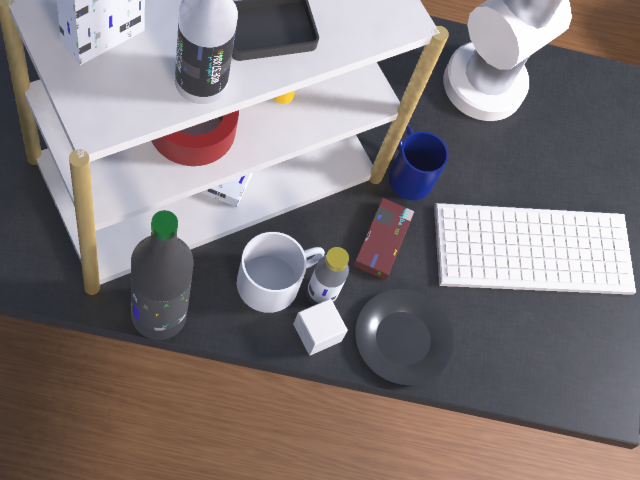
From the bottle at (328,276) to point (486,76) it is 0.44 metres.
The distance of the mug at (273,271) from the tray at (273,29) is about 0.41 metres.
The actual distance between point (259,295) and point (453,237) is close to 0.32 metres.
